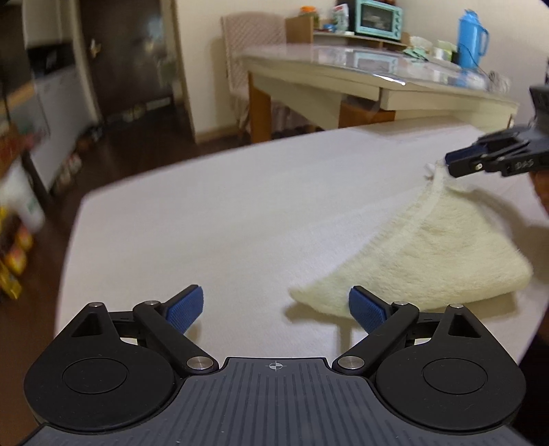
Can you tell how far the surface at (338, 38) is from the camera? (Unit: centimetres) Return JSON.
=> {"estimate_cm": 150.5}
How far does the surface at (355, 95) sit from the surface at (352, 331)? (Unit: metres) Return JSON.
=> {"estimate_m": 0.417}
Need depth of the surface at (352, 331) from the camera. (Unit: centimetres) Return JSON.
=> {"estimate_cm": 16.0}
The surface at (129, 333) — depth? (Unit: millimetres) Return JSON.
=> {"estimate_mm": 82}
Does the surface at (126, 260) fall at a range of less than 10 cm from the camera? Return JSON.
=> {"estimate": false}
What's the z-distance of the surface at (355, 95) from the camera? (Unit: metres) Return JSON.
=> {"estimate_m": 0.416}
